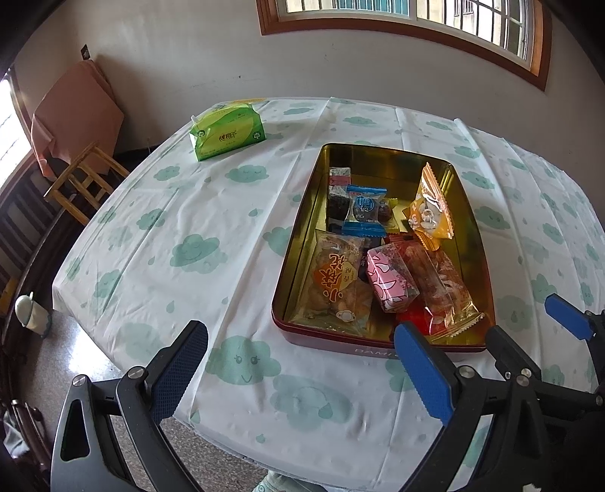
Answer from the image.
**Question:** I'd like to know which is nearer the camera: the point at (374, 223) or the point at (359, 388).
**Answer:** The closer one is the point at (359, 388).

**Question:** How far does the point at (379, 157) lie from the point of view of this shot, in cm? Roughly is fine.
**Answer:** Maybe 27 cm.

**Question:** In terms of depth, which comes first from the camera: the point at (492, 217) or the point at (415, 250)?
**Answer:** That would be the point at (415, 250).

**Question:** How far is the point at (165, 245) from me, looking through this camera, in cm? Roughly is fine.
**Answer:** Maybe 27 cm.

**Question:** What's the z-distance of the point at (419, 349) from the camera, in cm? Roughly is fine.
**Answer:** It's 8 cm away.

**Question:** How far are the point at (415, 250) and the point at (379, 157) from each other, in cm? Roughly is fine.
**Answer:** roughly 15 cm

